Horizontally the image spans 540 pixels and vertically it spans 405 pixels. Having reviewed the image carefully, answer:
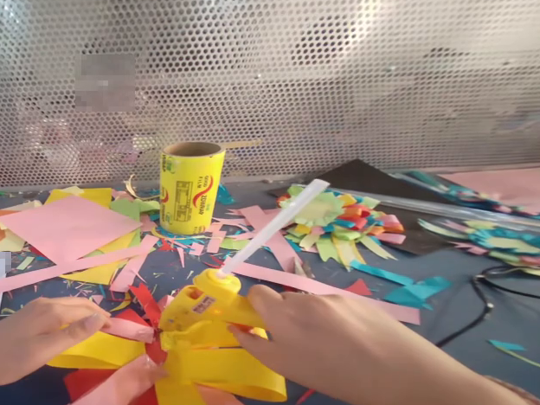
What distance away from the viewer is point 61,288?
0.855ft

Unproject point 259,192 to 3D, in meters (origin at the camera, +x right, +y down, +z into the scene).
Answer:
(-0.020, -0.028, 0.649)

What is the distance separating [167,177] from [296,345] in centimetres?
30.3

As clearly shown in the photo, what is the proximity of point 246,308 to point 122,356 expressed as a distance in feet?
0.412

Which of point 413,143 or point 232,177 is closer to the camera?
point 232,177

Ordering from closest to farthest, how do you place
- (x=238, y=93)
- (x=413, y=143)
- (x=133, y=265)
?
1. (x=133, y=265)
2. (x=238, y=93)
3. (x=413, y=143)

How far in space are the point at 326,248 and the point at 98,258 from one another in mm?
338

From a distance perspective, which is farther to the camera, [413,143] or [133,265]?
[413,143]

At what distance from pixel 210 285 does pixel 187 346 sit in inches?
4.48

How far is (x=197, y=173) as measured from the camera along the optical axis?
14.81 inches

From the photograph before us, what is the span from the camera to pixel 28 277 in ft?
0.823

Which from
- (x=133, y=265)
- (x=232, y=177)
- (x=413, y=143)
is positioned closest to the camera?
(x=133, y=265)

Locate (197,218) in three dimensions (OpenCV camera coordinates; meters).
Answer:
(-0.097, 0.027, 0.428)

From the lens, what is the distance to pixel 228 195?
2.008ft

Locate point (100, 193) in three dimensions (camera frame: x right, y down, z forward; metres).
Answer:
(-0.321, -0.043, 0.506)

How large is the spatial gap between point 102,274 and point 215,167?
24.5 centimetres

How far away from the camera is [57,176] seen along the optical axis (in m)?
0.536

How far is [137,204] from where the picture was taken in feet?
1.586

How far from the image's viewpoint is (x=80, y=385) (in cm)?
15.1

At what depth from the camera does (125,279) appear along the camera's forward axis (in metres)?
0.307

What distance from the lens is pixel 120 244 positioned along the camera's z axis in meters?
0.373

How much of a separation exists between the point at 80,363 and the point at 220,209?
426mm
